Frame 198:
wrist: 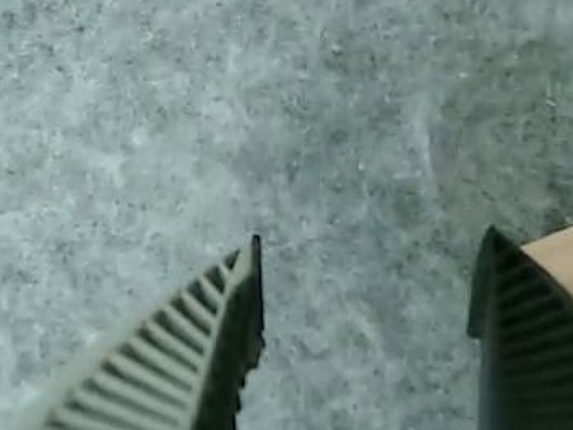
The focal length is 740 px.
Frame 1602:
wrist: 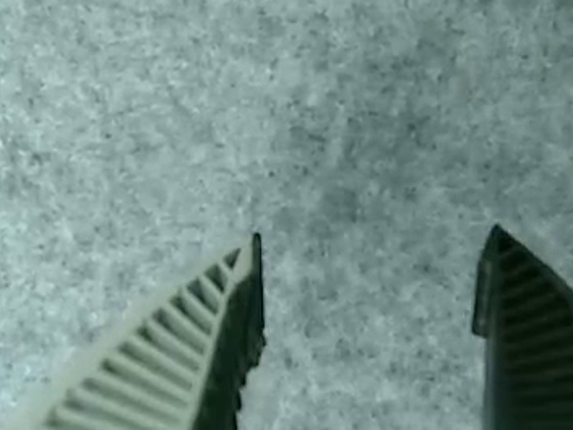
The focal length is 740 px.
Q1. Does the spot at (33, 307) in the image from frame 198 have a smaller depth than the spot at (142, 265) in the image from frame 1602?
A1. Nope.

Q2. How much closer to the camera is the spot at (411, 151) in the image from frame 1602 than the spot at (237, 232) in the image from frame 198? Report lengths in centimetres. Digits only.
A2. 3.4

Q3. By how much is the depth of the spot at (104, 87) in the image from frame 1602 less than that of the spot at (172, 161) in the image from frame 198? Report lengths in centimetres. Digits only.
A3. 3.3

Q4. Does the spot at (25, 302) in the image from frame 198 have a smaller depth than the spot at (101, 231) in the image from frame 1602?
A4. Nope.

